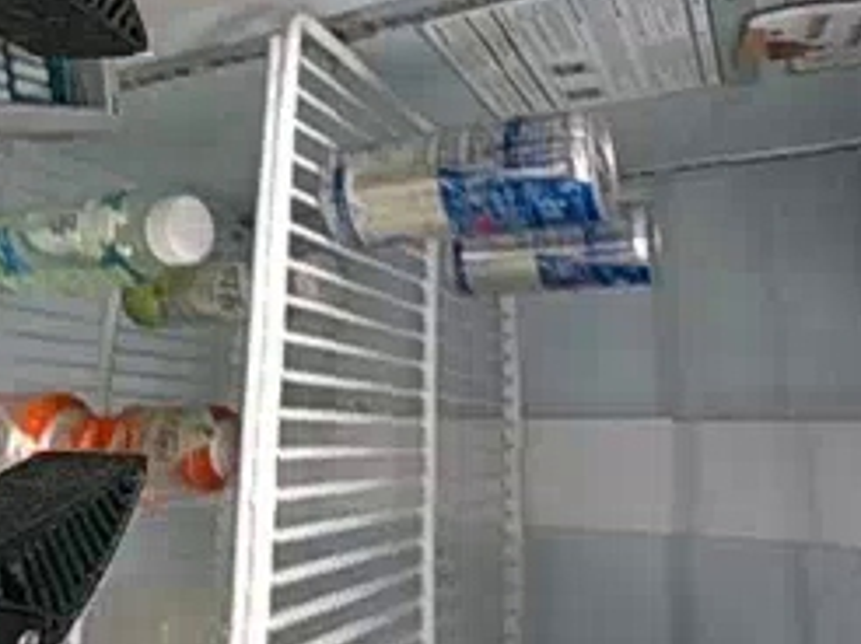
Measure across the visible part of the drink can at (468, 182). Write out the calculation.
True size ≈ 4.9 cm
Edges: (463, 128), (474, 236)
Apparent size = sqrt((474 - 463)^2 + (236 - 128)^2) = 109 px
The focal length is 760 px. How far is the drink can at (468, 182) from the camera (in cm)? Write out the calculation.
Depth = focal length * true size / apparent size = 760 * 4.9 / 109 = 34.2 cm
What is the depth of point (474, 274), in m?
0.49
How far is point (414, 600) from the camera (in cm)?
44.1
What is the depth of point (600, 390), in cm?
60.2
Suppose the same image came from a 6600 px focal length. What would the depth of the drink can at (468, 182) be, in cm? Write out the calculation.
Depth = focal length * true size / apparent size = 6600 * 4.9 / 109 = 296.7 cm
